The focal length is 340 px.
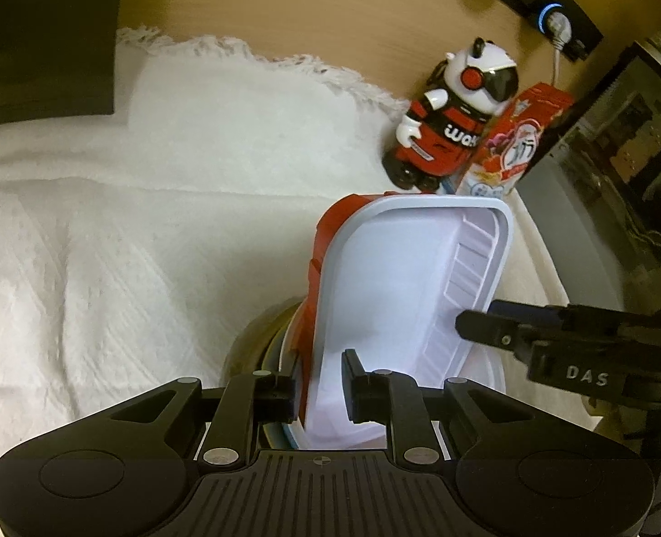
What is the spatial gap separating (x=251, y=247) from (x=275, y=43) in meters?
0.261

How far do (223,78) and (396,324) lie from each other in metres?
0.327

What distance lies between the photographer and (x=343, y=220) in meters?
0.129

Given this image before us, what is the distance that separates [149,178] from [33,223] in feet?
0.432

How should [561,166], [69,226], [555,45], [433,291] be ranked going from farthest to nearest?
[561,166] > [555,45] > [69,226] > [433,291]

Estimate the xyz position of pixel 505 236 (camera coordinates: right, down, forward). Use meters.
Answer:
(0.094, -0.017, 0.168)

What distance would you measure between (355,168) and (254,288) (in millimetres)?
223

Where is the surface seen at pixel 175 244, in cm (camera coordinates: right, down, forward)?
(-14.7, -2.3, 30.1)

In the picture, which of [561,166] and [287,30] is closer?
[287,30]

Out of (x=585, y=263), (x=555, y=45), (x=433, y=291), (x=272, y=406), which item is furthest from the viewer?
(x=585, y=263)

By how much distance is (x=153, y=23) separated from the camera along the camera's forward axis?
0.919 feet

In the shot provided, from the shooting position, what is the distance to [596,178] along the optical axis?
17.70 inches

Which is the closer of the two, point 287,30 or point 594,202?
point 287,30

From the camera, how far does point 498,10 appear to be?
335mm

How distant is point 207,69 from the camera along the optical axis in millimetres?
324

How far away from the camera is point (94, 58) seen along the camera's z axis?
197 mm

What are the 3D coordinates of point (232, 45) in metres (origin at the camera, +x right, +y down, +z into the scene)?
(-0.113, -0.262, 0.329)

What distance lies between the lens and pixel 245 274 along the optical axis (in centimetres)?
32.1

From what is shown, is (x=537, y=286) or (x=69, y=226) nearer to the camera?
(x=69, y=226)

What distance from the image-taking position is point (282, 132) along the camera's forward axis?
1.251ft

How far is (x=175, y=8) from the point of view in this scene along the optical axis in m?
0.276

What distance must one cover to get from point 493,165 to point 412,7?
238mm

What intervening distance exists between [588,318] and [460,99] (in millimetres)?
291
